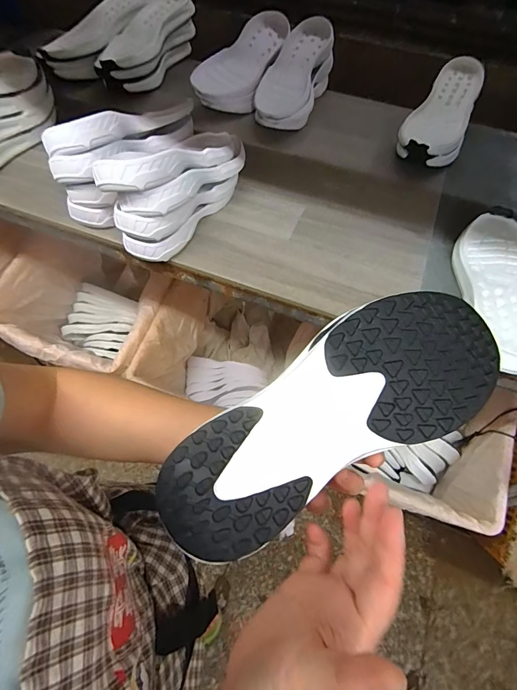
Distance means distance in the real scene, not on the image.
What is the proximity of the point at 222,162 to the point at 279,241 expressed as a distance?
145mm

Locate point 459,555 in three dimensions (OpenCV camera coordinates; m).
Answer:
(0.631, 0.663, 1.148)

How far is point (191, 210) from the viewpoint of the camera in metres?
0.539

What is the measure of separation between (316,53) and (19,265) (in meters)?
0.955

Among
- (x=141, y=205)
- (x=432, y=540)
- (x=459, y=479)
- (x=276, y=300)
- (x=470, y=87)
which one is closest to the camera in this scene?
(x=141, y=205)

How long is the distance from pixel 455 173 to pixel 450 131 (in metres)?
0.075

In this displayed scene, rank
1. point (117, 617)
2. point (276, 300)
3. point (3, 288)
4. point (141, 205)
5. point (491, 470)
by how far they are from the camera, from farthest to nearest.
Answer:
point (3, 288), point (491, 470), point (276, 300), point (141, 205), point (117, 617)

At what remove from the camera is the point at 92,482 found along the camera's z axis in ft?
1.115

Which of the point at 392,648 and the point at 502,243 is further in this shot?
the point at 392,648

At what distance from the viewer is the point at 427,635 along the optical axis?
3.518 feet

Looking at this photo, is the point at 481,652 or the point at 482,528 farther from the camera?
the point at 481,652

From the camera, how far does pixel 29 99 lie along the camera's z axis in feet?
2.176

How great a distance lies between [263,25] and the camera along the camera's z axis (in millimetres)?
806

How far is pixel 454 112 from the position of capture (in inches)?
27.75

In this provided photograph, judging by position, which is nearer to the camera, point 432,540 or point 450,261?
point 450,261

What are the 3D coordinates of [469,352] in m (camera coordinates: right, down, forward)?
(0.161, 0.006, 0.279)

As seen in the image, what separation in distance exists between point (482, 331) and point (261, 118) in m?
0.639

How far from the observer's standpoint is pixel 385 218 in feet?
2.070

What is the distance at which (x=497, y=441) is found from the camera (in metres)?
0.843

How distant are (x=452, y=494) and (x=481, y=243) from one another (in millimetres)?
697

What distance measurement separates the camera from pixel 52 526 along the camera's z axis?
21.0 cm

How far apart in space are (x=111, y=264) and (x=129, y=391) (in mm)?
1139

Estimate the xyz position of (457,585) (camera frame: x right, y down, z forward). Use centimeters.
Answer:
(61.1, 74.0, 112.3)
